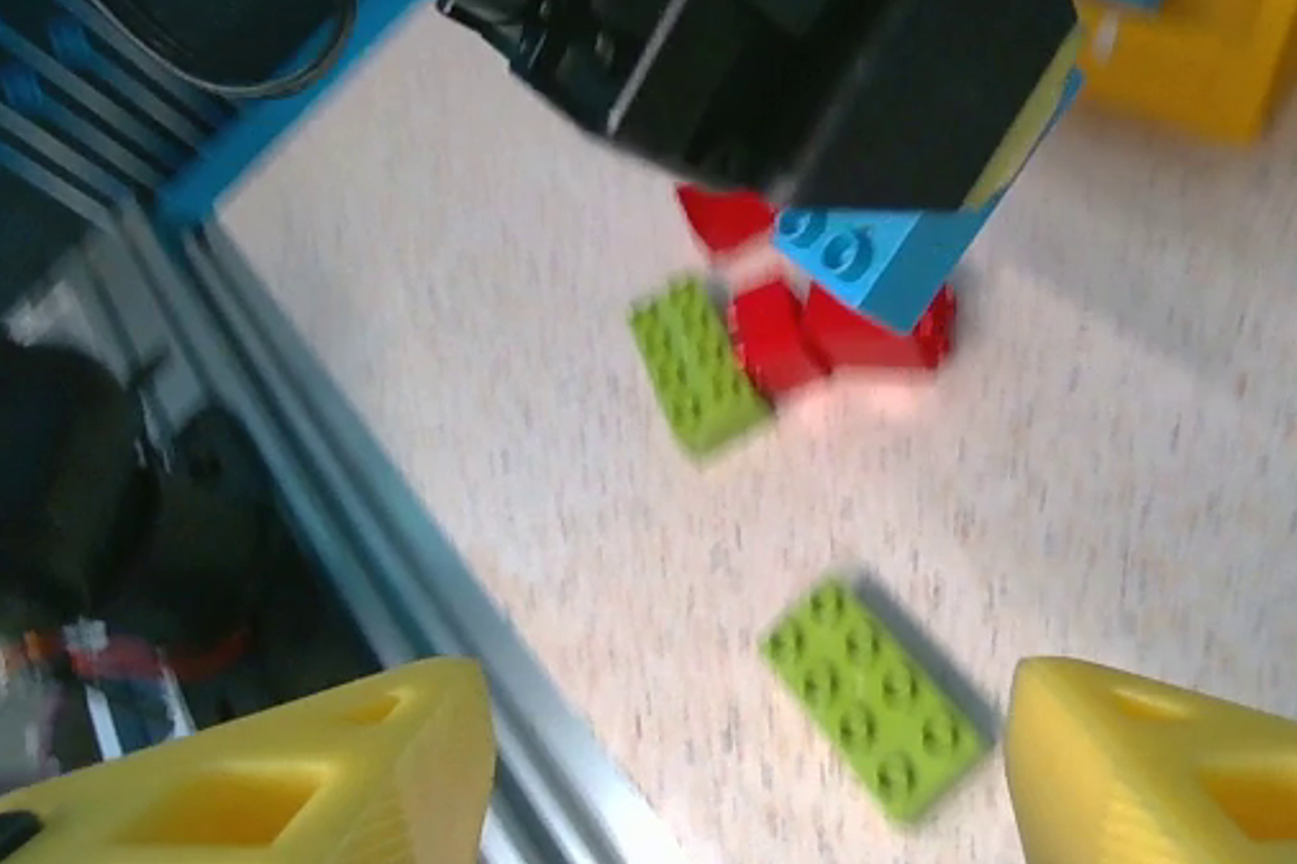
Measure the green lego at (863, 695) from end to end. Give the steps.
Physical size ≈ 6.5 cm
Edges: (787, 610), (950, 791)
Size in pixels = sqrt((950 - 787)^2 + (791 - 610)^2) = 244 px
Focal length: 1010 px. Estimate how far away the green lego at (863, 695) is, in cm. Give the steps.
Distance from the camera = focal length * physical size / size in pixels = 1010 * 6.5 / 244 = 26.9 cm
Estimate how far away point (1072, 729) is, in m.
0.077
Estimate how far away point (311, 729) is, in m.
0.075
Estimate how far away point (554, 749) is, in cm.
32.7
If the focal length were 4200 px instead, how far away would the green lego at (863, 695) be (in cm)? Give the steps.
Distance from the camera = focal length * physical size / size in pixels = 4200 * 6.5 / 244 = 111.9 cm
